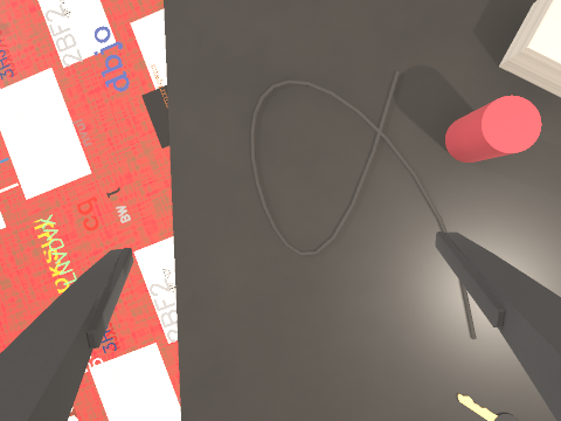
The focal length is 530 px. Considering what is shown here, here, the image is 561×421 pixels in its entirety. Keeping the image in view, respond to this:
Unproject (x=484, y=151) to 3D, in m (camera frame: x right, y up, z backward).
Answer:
(0.132, 0.038, -0.346)

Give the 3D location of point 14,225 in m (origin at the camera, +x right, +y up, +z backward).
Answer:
(-0.220, -0.012, -0.429)

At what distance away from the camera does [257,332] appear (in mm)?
421

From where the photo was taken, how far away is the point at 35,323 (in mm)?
103

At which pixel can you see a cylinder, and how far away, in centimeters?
(494, 130), 32.7 centimeters

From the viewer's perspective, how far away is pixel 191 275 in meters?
0.42

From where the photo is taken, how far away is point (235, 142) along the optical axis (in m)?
0.42

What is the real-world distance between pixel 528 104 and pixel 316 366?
0.24 meters

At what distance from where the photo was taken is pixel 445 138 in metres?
0.41

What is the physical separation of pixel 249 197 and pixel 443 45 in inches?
7.52

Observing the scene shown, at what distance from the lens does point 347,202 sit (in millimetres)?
415

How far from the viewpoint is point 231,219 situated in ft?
1.38

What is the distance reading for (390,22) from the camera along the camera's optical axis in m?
0.41
